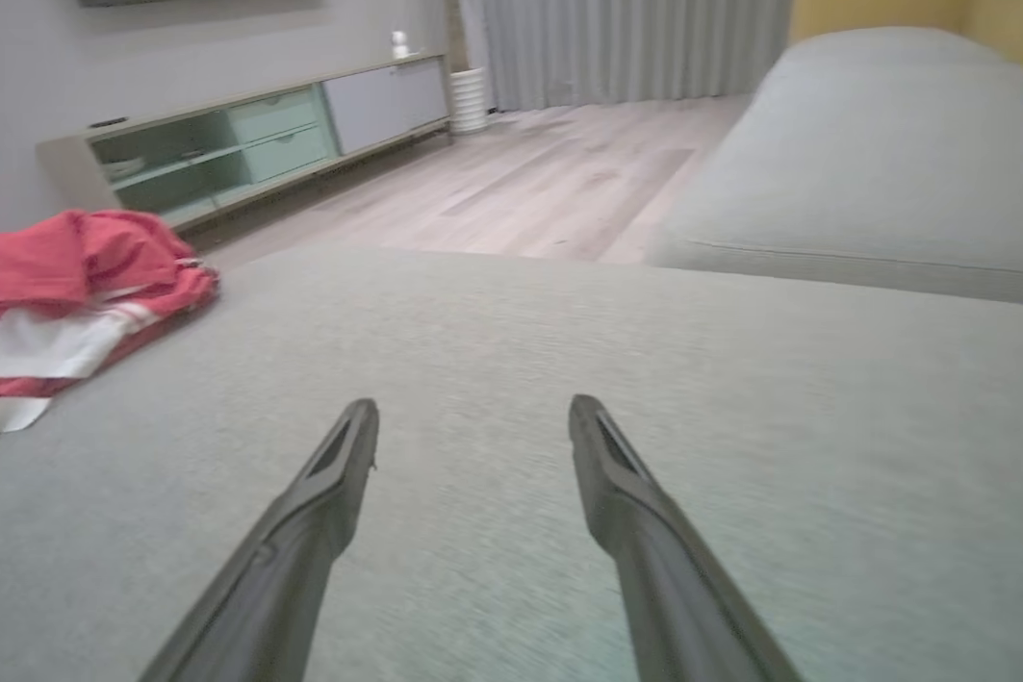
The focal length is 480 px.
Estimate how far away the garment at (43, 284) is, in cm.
36.3
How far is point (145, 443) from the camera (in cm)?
26.8
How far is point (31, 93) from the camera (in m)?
1.57
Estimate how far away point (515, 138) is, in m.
2.76
